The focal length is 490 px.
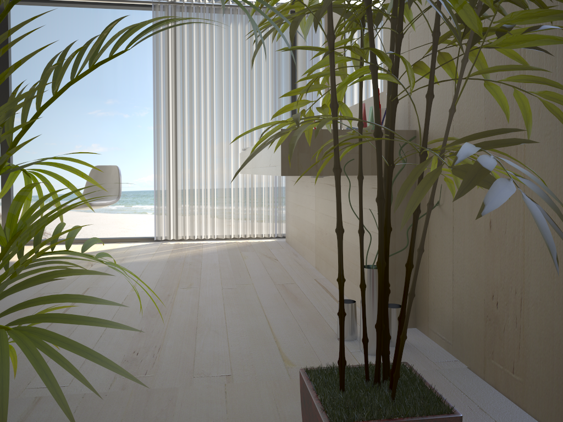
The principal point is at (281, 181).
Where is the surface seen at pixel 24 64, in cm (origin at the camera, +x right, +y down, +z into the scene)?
(-691, -315, 1309)

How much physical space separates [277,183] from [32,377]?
305cm

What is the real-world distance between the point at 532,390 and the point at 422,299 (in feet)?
2.09

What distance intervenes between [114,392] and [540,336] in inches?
44.5

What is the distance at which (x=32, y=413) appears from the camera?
4.08ft

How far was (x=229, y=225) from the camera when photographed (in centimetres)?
426

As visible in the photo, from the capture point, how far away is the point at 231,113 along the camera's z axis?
425 centimetres

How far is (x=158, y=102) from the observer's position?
13.6 feet

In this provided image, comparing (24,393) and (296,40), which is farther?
(296,40)

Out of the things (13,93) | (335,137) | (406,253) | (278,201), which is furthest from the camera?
(278,201)

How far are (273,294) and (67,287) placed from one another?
112 cm

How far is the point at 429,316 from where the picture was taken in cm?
179

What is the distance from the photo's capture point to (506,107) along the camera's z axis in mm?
853

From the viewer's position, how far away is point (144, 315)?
209 cm

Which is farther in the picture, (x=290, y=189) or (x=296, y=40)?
(x=296, y=40)

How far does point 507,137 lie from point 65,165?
110cm

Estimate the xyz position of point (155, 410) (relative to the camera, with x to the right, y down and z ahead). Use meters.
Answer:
(-0.32, 0.59, 1.25)

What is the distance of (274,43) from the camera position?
14.1ft

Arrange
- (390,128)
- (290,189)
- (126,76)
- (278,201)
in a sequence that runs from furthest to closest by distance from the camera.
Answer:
1. (126,76)
2. (278,201)
3. (290,189)
4. (390,128)

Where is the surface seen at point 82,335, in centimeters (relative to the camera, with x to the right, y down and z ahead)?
(-75, 58, 184)

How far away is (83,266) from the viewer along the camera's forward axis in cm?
317

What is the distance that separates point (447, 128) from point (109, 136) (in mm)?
14327

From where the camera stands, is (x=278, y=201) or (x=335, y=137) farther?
(x=278, y=201)
